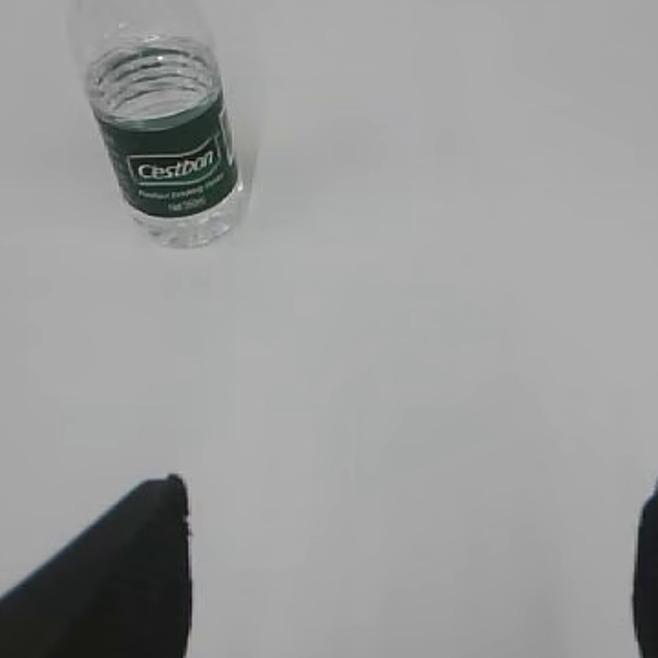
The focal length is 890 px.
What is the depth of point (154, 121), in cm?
36.8
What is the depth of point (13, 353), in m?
0.392
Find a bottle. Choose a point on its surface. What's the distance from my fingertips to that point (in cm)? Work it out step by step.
Where the fingertips would meet: pixel (406, 507), depth ≈ 12.1 cm
Bottle: pixel (141, 41), depth ≈ 34.9 cm
Forward = object depth - fingertip depth = 34.9 - 12.1 = 22.8 cm
Right of the fingertips ≈ -10.5 cm
Down from the fingertips ≈ -13.3 cm
Straight-line distance = sqrt(forward^2 + right^2 + down^2) = sqrt(22.8^2 + (-10.5)^2 + (-13.3)^2) = 28.4 cm
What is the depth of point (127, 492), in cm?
34.9
